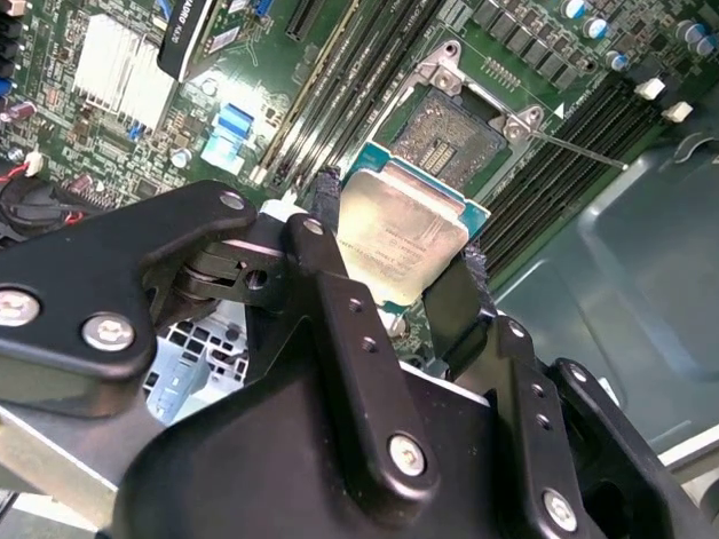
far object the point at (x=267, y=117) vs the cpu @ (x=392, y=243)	the point at (x=267, y=117)
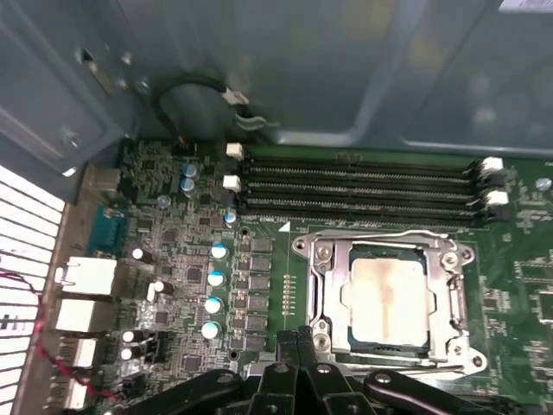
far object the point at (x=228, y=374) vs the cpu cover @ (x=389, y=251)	the cpu cover @ (x=389, y=251)
